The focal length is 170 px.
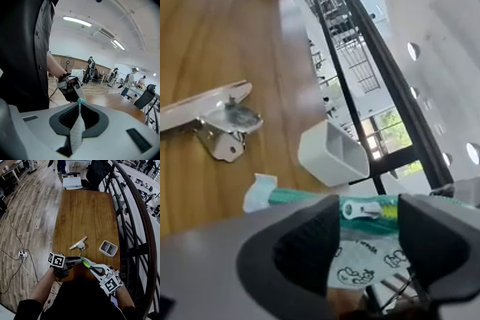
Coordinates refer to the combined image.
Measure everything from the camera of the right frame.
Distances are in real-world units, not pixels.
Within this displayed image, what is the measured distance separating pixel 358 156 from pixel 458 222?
337 mm

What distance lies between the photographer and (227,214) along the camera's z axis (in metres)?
0.187

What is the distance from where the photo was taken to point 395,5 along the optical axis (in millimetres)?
3127

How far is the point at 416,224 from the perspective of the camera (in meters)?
0.089

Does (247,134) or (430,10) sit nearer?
(247,134)

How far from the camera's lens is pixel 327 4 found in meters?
3.552

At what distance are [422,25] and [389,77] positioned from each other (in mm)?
5295

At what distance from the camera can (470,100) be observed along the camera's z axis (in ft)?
11.043

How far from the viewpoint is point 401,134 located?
5484 millimetres

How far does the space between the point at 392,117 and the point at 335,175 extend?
5.821m

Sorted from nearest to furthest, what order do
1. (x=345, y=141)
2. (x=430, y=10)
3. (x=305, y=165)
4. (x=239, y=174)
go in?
(x=239, y=174) < (x=305, y=165) < (x=345, y=141) < (x=430, y=10)

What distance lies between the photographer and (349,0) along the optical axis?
66.4cm

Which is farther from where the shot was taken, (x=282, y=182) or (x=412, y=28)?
(x=412, y=28)

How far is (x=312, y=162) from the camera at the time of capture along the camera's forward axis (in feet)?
1.078

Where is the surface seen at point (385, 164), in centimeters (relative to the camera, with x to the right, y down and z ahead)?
(22.3, 2.3, 59.2)

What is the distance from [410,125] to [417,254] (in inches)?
21.40

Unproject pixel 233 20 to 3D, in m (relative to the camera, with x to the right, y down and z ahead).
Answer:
(-0.171, -0.230, 0.246)

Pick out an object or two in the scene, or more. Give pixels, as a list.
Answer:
- pouch (365, 255)
